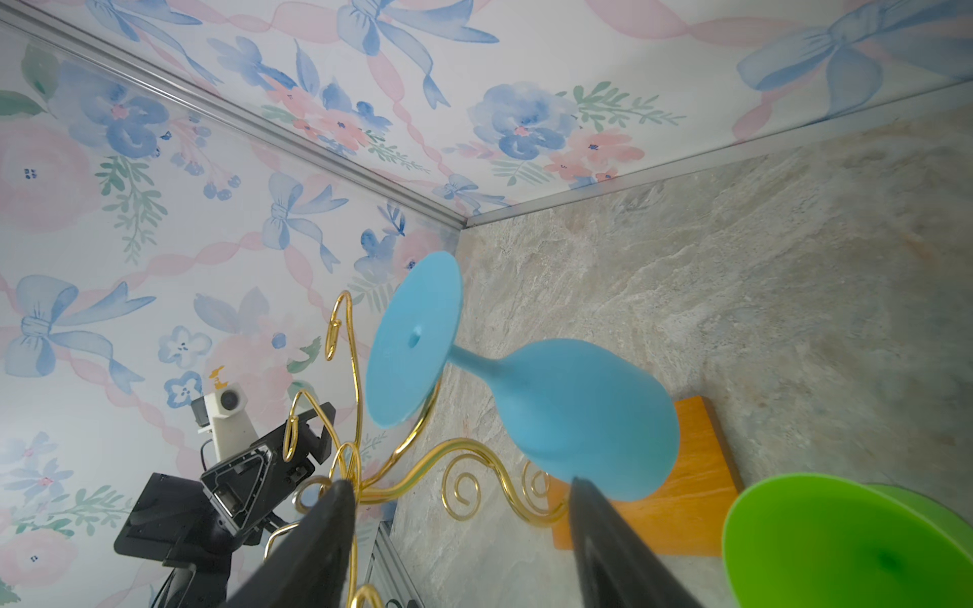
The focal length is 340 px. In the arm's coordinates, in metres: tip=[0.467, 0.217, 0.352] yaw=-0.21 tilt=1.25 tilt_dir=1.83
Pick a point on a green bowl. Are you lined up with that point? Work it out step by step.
Green bowl: at (826, 541)
Spot straight below the gripper: (802, 510)
Error right in the picture: about 0.024 m
Error up in the picture: about -0.016 m
Picture right, in the arm's axes = (cos(yaw), sin(yaw)) = (cos(-0.21), sin(-0.21)) = (0.978, -0.208)
Picture up, in the arm's axes = (-sin(yaw), cos(yaw)) = (0.208, 0.978)
Move = error right * picture right + error up * picture up = 0.024 * (0.978, -0.208) + (-0.016) * (0.208, 0.978) = (0.020, -0.021) m
New position = tip + move = (0.467, 0.217) + (0.020, -0.021) = (0.487, 0.196) m
Length of the move = sqrt(0.020^2 + (-0.021)^2) = 0.029 m
Lined up (within 0.02 m)? 0.029 >= 0.02, so no
